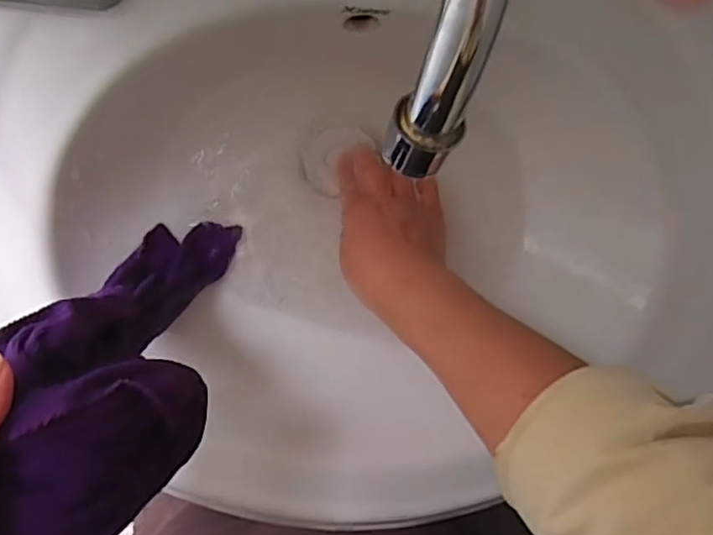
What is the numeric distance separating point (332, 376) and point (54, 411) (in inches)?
10.29

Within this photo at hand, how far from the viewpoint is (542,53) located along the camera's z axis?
43.2 cm

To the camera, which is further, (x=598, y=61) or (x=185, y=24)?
(x=598, y=61)

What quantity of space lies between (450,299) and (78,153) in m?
0.24

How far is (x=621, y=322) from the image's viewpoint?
43.9cm

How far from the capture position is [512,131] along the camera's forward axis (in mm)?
462

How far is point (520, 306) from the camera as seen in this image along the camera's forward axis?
0.48m

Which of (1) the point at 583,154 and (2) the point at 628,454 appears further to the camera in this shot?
(1) the point at 583,154

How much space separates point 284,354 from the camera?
0.46 meters

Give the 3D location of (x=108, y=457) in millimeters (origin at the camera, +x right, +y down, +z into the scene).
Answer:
(-93, 70, 232)

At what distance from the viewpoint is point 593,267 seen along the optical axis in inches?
17.68

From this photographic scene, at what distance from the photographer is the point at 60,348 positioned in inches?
9.39

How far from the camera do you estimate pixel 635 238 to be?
43.1cm

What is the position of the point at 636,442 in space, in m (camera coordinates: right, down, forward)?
(0.108, 0.067, 0.259)

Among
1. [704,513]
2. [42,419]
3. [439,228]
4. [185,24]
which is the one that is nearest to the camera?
[42,419]

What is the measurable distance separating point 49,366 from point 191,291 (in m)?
0.19

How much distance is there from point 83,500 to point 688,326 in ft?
1.22

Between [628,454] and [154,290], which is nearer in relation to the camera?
[628,454]

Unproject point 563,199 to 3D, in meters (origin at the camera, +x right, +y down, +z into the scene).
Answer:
(0.148, -0.050, 0.455)

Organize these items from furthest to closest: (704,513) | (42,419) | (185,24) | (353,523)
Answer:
(353,523) → (185,24) → (704,513) → (42,419)

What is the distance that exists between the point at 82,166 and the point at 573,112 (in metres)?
0.33

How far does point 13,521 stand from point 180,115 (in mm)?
274

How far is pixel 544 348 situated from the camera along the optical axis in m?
0.34
